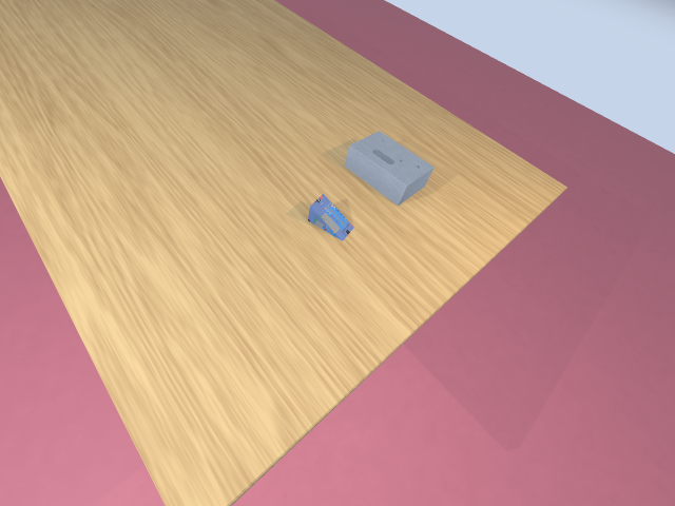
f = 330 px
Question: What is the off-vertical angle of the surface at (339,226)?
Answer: about 64 deg

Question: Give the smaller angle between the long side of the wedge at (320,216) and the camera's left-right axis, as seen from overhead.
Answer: about 31 deg

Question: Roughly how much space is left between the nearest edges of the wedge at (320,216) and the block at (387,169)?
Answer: about 126 millimetres

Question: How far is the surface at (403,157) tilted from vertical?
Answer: about 90 deg

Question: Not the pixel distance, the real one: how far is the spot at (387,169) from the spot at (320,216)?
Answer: about 192 millimetres

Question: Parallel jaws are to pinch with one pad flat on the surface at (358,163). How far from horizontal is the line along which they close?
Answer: about 0 deg

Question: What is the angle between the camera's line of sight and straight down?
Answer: about 39 deg

